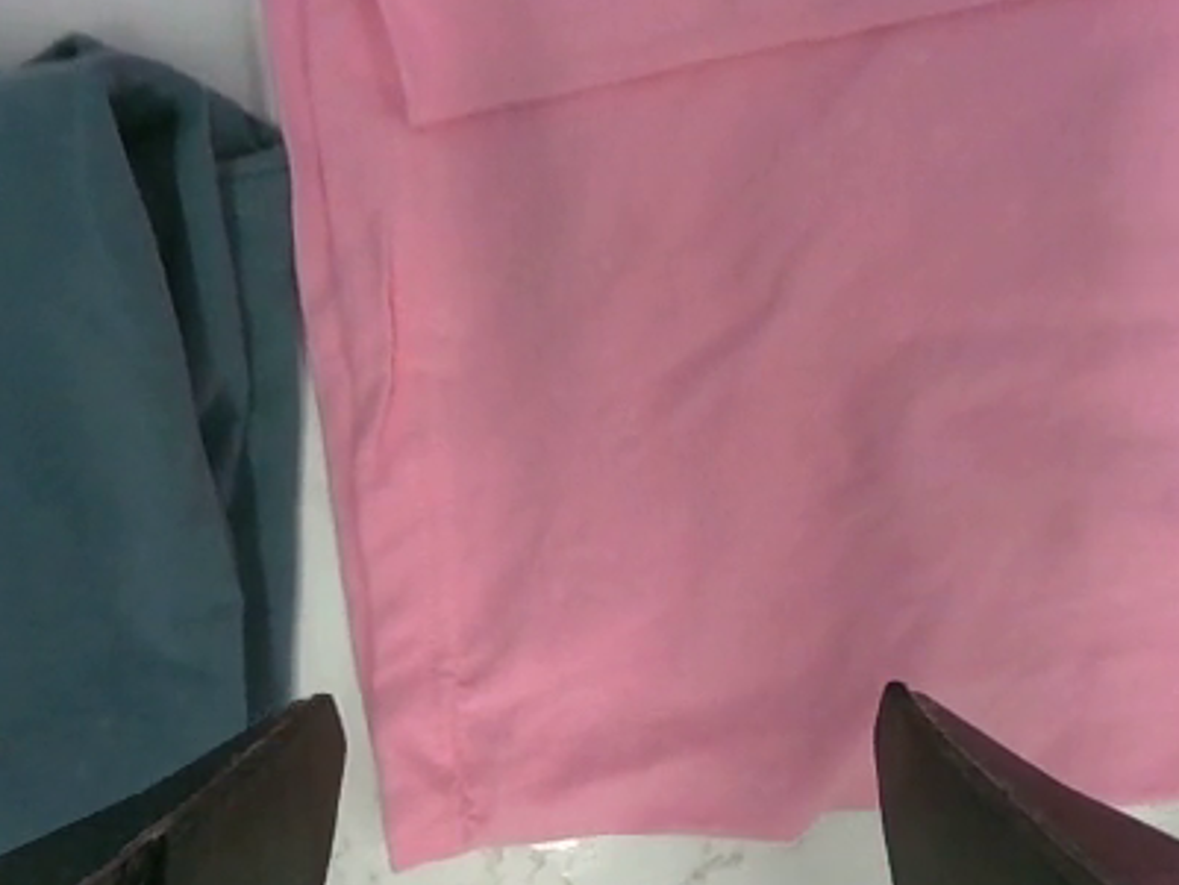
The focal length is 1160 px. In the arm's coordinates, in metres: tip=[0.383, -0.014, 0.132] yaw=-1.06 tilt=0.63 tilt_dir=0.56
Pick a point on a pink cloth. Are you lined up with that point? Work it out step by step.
Pink cloth: at (1039, 348)
Spot straight below the gripper: (626, 531)
Offset right in the image ≈ 0.091 m
Offset up in the image ≈ 0.041 m
Image right, in the arm's axes = (cos(yaw), sin(yaw)) = (cos(-1.06), sin(-1.06)) = (0.489, -0.872)
Image up, in the arm's axes = (-sin(yaw), cos(yaw)) = (0.872, 0.489)
Move = offset right × image right + offset up × image up = 0.091 × (0.489, -0.872) + 0.041 × (0.872, 0.489) = (0.080, -0.059) m
Goal = tip + move = (0.383, -0.014) + (0.080, -0.059) = (0.463, -0.073) m
Length of the move = √(0.080² + (-0.059)²) = 0.099 m
Lined up (within 0.02 m)? 0.099 ≥ 0.02, so no
